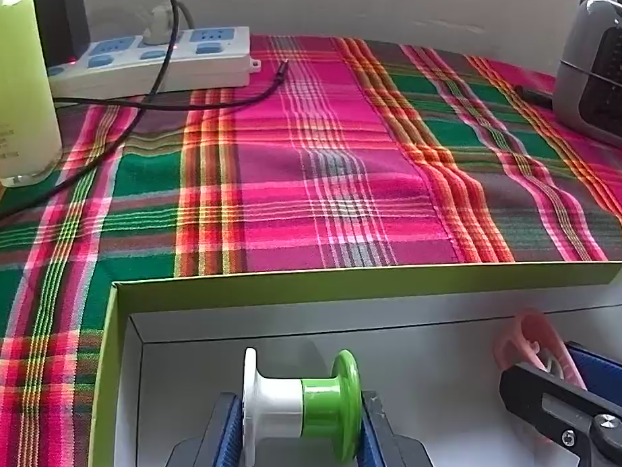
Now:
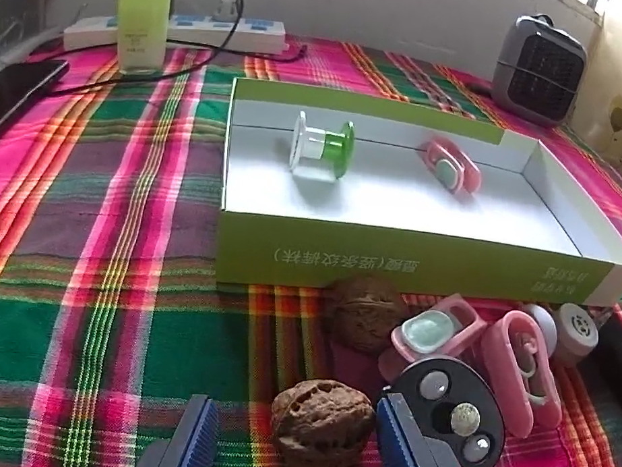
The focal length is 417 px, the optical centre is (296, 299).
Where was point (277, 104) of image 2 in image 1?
[213, 308]
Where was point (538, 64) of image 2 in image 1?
[617, 68]
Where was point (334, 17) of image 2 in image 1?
[325, 0]
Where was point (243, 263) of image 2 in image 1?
out of view
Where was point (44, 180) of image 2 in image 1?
out of view
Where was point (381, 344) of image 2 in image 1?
out of view
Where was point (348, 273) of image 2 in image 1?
out of view
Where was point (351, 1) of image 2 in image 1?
out of view
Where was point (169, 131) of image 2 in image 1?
[44, 373]
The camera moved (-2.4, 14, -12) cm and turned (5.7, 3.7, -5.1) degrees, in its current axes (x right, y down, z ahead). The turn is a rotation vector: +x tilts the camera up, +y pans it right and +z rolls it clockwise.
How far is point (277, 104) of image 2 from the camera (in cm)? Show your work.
Same point in image 1: (213, 308)
Lens distortion: too large to triangulate
Estimated depth ≈ 25.1 cm
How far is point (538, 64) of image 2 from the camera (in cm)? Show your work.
Same point in image 1: (617, 68)
Lens distortion: too large to triangulate
Estimated depth ≈ 38.6 cm
